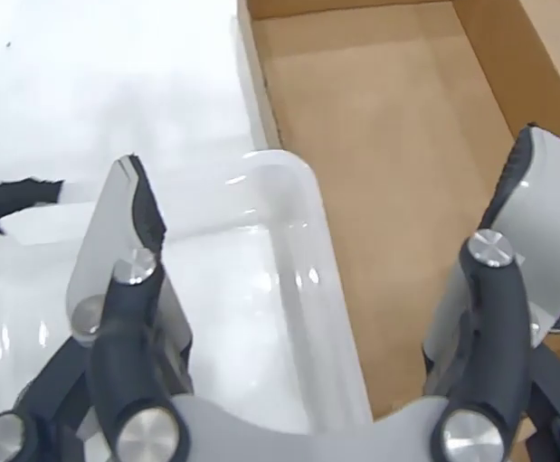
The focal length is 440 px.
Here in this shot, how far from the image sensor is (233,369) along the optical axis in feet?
0.951

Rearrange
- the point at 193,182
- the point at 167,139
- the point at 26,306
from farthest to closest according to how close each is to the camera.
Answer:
the point at 167,139
the point at 26,306
the point at 193,182

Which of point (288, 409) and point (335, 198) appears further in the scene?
point (335, 198)

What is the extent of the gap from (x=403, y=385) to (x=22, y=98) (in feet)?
1.075

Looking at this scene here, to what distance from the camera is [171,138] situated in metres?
0.316

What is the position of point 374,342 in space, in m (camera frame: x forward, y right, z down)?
(0.296, 0.060, 0.071)

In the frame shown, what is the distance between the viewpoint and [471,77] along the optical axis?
0.344 meters

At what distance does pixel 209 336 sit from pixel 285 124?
15.5cm

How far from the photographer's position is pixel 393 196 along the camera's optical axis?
0.318 metres

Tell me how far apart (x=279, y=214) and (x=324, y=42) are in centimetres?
15.7

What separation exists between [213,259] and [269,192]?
72mm

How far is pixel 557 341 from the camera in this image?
0.996 ft

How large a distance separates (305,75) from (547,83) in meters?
0.189

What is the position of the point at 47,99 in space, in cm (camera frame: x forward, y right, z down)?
(31.5, -16.9, -9.4)

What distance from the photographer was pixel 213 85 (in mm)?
328

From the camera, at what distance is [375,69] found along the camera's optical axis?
339 millimetres

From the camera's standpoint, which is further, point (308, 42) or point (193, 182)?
point (308, 42)

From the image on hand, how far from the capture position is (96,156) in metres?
0.309

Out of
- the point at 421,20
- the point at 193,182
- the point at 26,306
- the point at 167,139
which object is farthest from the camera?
the point at 421,20

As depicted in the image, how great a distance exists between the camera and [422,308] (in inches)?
11.93

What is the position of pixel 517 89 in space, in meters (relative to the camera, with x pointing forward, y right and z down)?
(0.316, 0.190, -0.112)

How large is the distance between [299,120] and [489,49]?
18.0cm
